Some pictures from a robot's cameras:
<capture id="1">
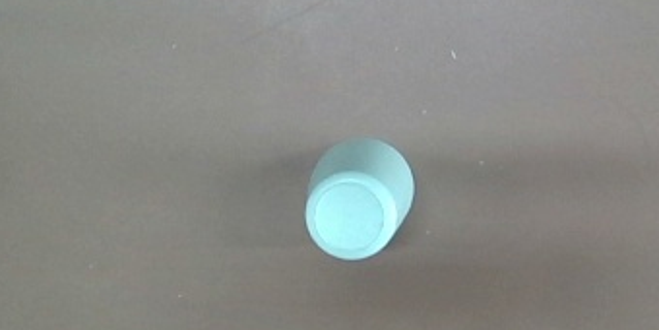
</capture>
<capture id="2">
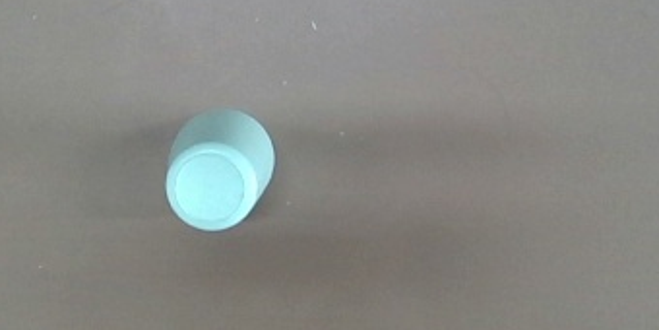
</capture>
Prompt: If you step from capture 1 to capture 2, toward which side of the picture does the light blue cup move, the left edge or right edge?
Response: Left edge.

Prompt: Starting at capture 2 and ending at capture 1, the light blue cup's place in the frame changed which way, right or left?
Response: Right.

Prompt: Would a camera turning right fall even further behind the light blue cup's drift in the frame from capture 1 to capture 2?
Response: Yes.

